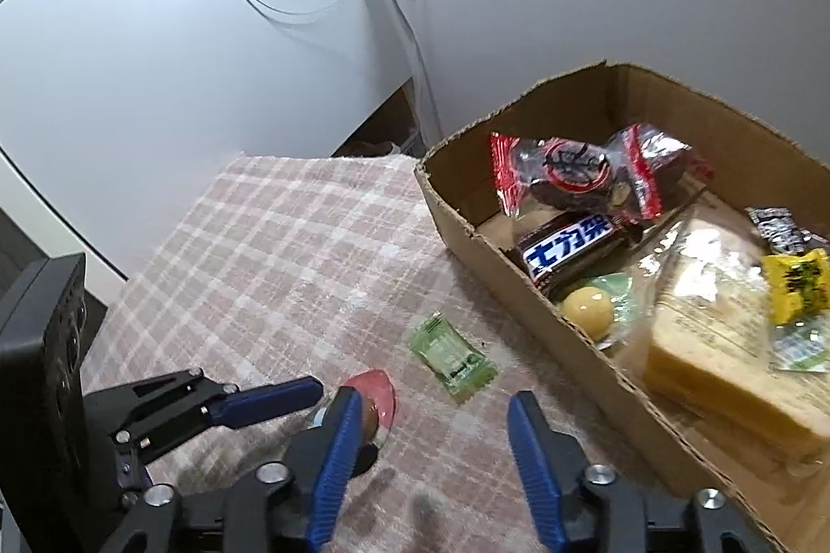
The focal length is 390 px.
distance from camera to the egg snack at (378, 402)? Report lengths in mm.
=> 189 mm
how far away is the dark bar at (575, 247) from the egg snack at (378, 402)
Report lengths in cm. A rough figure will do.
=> 12 cm
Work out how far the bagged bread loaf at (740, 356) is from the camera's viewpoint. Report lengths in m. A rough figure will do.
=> 0.11 m
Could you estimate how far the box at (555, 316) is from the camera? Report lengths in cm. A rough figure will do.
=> 12 cm
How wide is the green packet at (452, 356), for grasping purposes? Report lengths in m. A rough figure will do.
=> 0.02 m
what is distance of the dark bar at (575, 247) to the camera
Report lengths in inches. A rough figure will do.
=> 7 in
